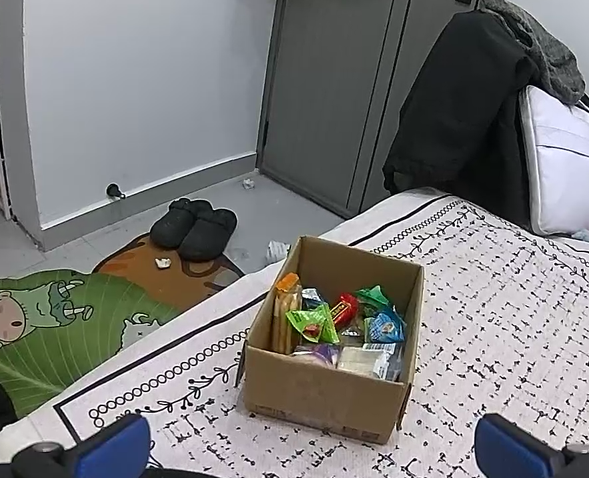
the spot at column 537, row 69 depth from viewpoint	79.7cm.
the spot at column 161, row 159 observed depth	156.7cm.
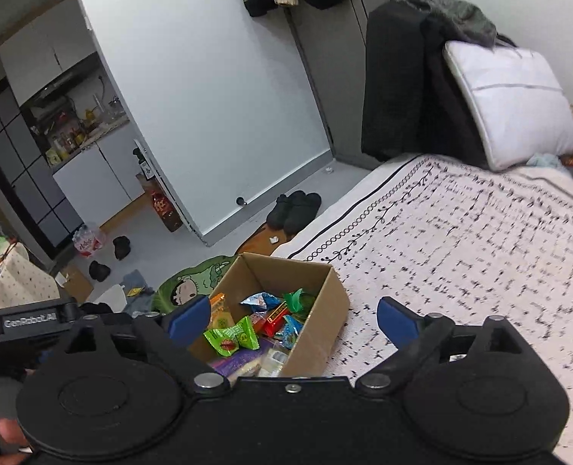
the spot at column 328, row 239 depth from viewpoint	47.9cm.
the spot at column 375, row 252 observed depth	42.3cm.
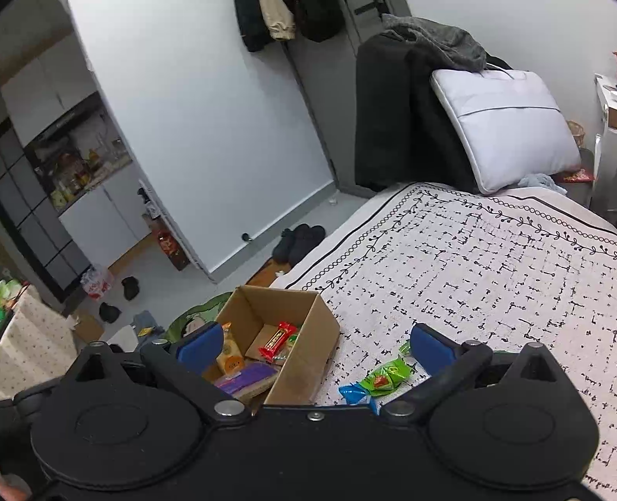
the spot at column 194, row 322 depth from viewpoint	125.7cm.
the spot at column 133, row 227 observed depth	211.7cm.
